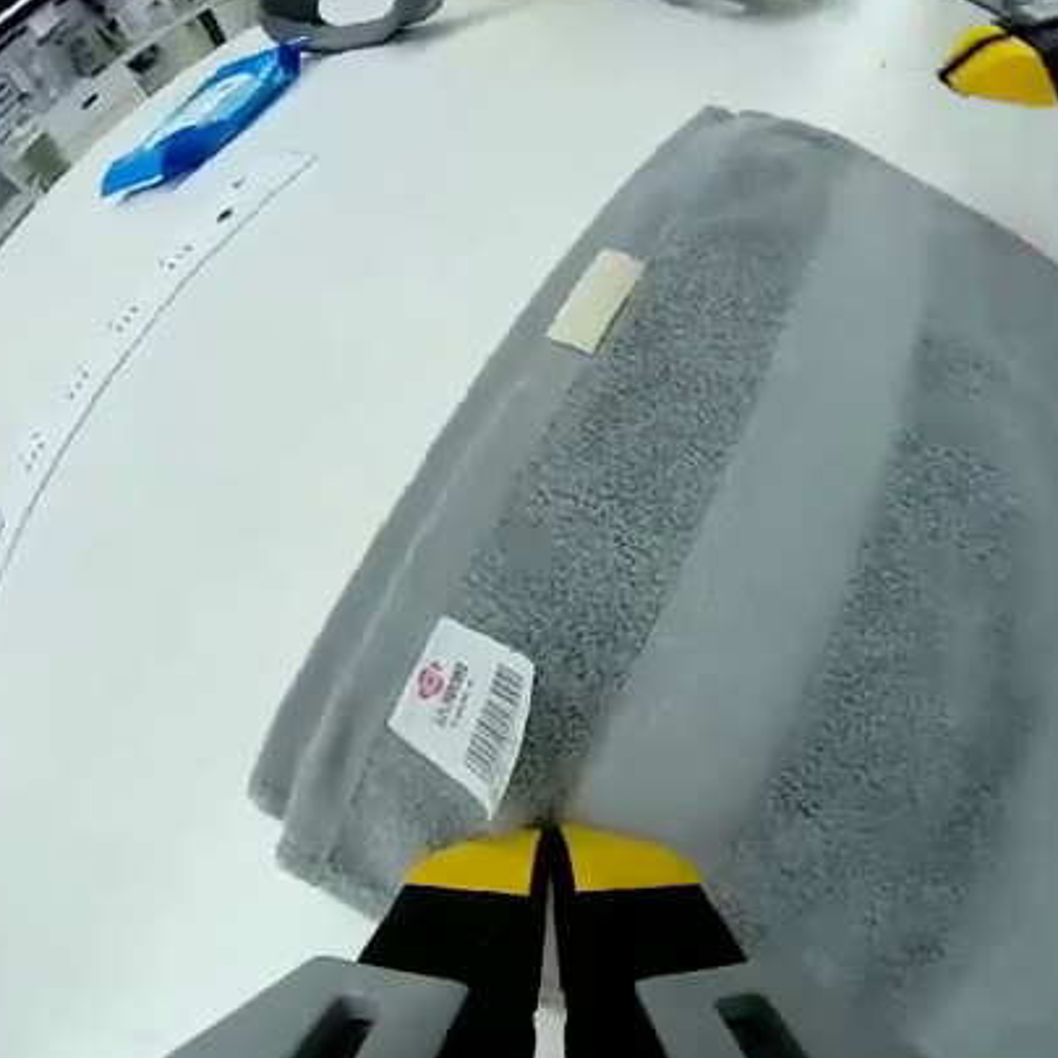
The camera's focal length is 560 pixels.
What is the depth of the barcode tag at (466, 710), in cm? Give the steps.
Real span ≈ 3.2 cm
Opposite edges: (440, 770), (497, 644)
Span in the image = √((497 - 440)² + (770 - 644)²) = 138 px
Depth = focal length · real span / span in the image = 560 · 3.2 / 138 = 13.0 cm
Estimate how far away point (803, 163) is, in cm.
17.8
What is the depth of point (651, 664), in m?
0.13
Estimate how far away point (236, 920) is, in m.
0.12
